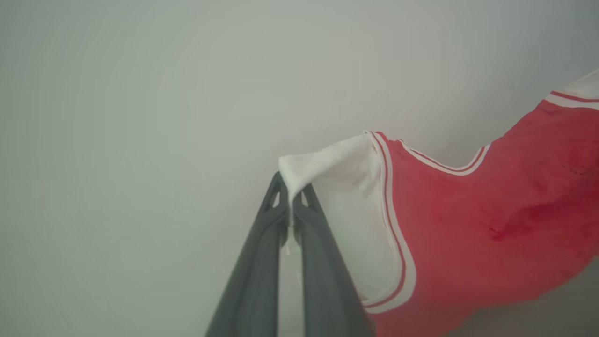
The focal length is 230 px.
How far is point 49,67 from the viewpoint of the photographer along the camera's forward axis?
0.22m

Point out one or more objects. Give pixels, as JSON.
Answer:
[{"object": "garment", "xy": [491, 220]}]

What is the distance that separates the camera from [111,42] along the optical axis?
0.750ft

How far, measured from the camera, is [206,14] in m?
0.24
